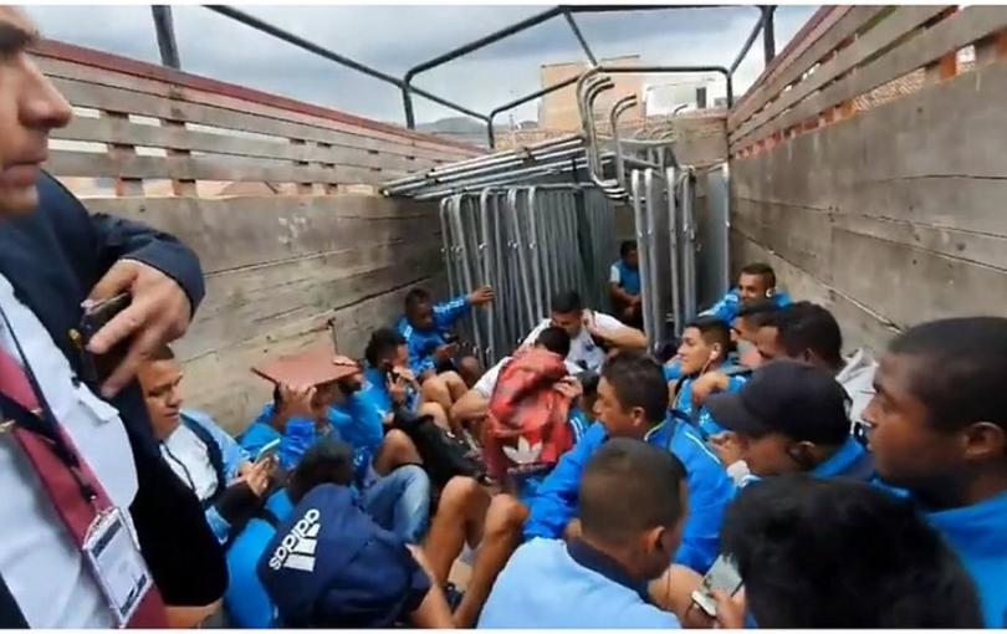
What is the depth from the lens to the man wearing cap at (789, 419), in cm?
171.4
